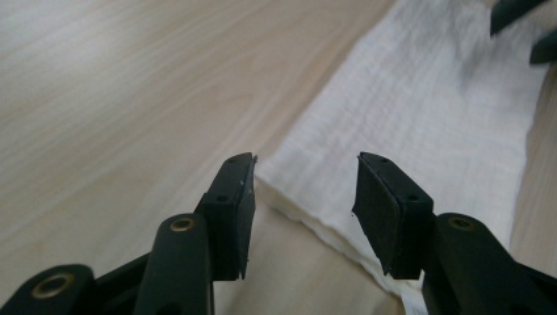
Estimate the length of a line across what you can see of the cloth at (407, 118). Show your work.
Physical span ≈ 14.1 cm
Opposite edges: (339, 68), (515, 197)
Apparent span = √((515 − 339)² + (197 − 68)²) = 218 px
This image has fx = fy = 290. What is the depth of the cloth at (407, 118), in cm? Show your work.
Depth = focal length × physical span ÷ apparent span = 290 × 14.1 ÷ 218 = 18.8 cm
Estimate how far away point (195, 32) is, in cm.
20.8
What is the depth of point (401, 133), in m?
0.188
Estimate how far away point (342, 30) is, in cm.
23.3
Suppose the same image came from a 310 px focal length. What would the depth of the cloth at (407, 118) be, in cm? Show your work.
Depth = focal length × physical span ÷ apparent span = 310 × 14.1 ÷ 218 = 20.1 cm
